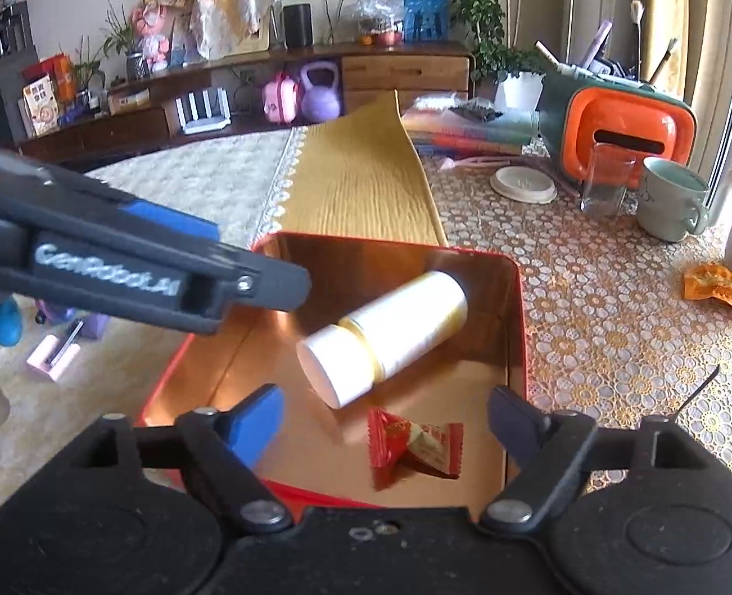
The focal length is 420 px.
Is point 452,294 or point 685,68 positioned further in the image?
point 685,68

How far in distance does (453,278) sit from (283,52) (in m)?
1.73

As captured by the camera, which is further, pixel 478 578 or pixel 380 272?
pixel 380 272

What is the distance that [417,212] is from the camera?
42.8cm

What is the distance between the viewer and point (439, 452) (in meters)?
0.21

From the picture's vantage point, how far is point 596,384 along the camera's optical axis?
0.26m

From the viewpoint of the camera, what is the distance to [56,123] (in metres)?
1.74

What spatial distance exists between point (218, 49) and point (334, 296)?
1.87 metres

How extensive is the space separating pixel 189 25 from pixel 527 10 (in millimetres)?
1550

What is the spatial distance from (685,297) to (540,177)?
23.8cm

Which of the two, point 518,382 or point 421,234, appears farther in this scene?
point 421,234

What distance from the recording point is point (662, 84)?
3.385ft

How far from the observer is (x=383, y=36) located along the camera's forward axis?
147.6 cm

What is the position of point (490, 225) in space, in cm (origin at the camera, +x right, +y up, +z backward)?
(12.7, 7.4, -41.2)

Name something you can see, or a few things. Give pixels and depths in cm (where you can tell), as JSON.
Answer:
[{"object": "red tin tray", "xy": [514, 315]}, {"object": "red wrapped candy", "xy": [413, 444], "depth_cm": 20.4}]

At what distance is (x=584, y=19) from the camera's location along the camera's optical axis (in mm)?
1169

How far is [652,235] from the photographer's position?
1.274 ft

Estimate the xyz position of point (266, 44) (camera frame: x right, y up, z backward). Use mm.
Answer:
(-473, 1153, -1633)
